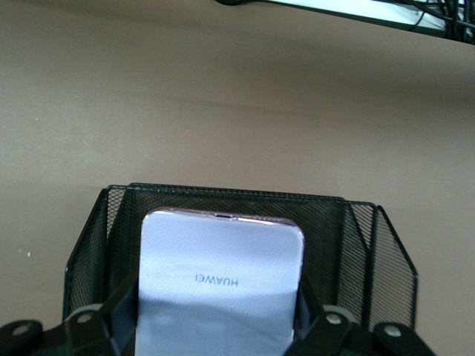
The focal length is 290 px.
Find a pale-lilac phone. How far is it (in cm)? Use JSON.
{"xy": [220, 285], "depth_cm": 13.1}
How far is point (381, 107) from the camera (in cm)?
34.1
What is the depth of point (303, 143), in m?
0.328
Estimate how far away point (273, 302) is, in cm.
13.0
